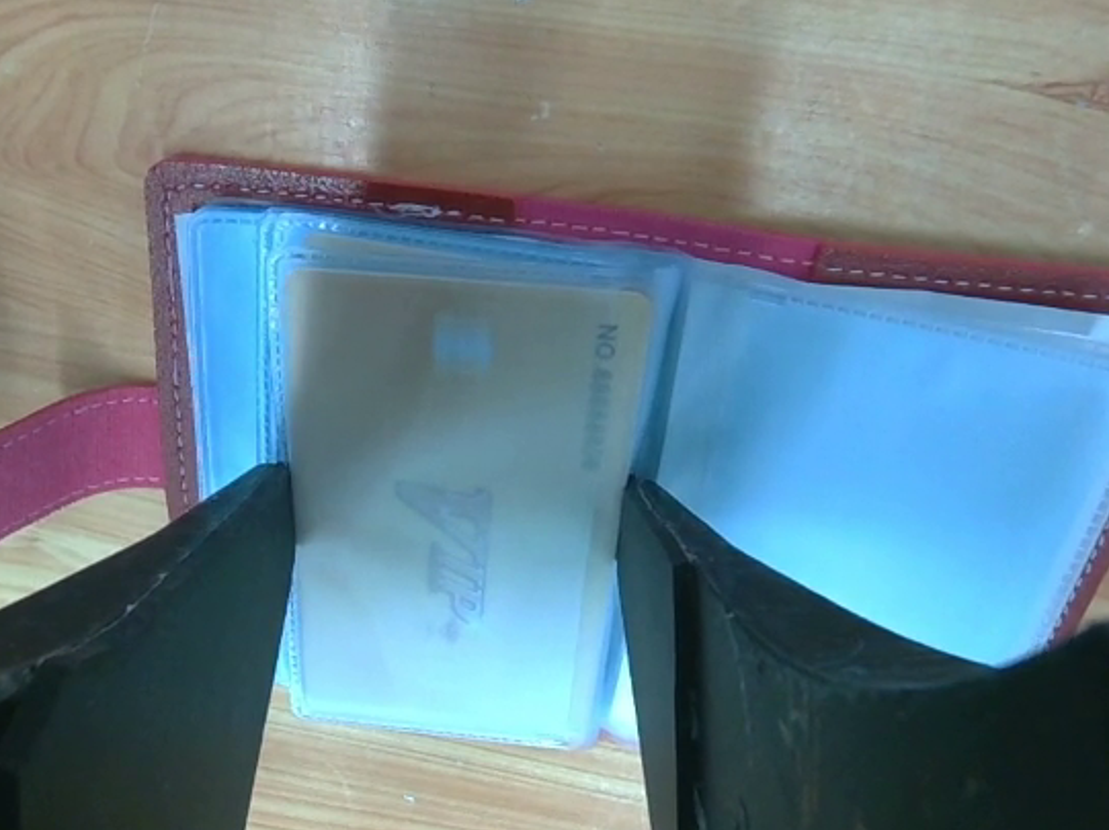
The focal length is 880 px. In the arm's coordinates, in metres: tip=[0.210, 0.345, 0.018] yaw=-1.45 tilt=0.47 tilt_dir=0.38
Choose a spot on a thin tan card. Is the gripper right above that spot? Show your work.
Thin tan card: at (464, 380)
Going straight down, the gripper lands at: (454, 490)
Gap right in the picture ≈ 0.004 m
Gap up in the picture ≈ 0.023 m
Picture right, in the arm's axes = (cos(yaw), sin(yaw)) = (cos(-1.45), sin(-1.45)) = (0.121, -0.993)
Picture up, in the arm's axes = (-sin(yaw), cos(yaw)) = (0.993, 0.121)
Move = gap right × picture right + gap up × picture up = 0.004 × (0.121, -0.993) + 0.023 × (0.993, 0.121) = (0.023, -0.001) m
Target = tip + move = (0.210, 0.345) + (0.023, -0.001) = (0.233, 0.344) m
Distance to move = √(0.023² + (-0.001)²) = 0.023 m
Lined up (within 0.02 m)? 0.023 ≥ 0.02, so no
